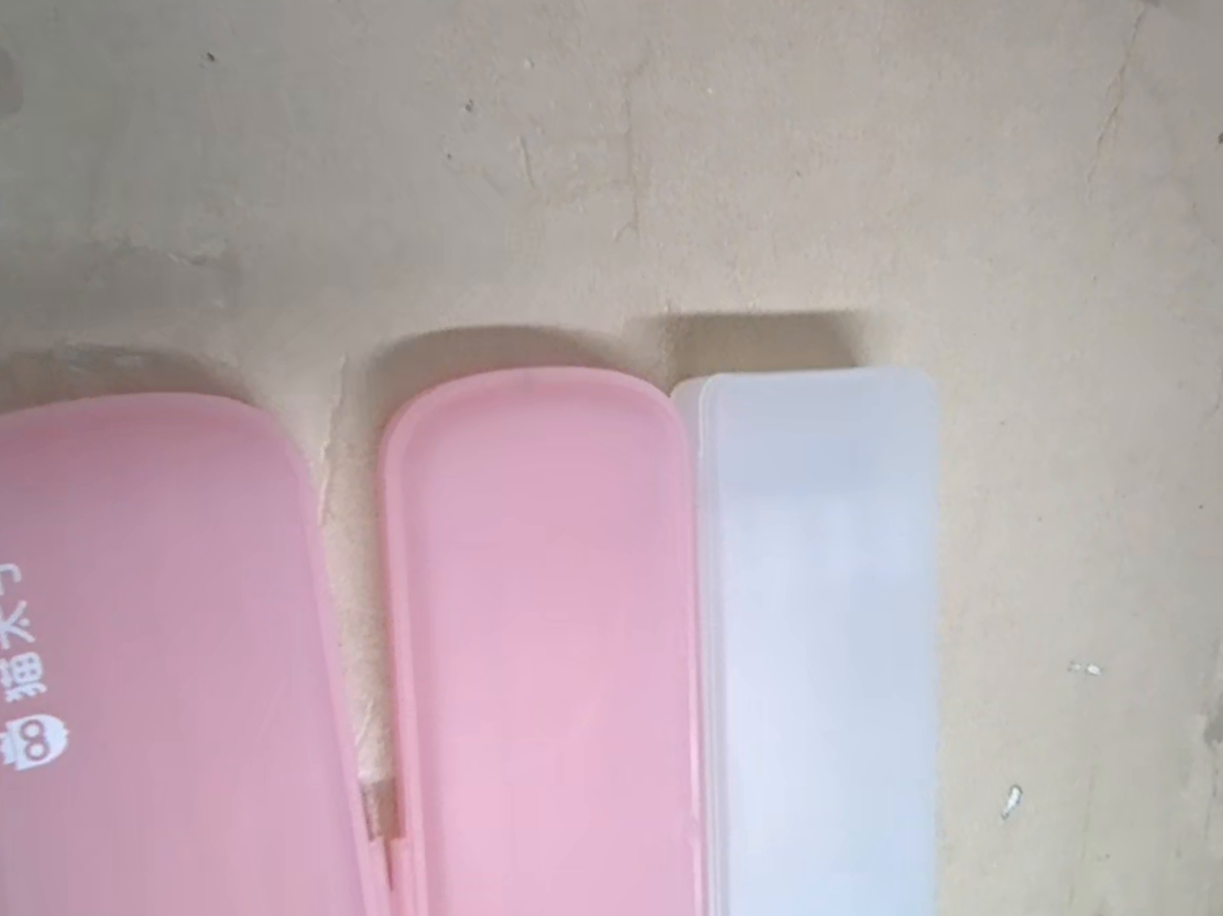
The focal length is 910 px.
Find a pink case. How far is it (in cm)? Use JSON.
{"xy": [535, 471], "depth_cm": 20.6}
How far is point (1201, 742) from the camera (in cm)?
34.0
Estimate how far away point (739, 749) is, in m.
0.254
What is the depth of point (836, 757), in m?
0.268
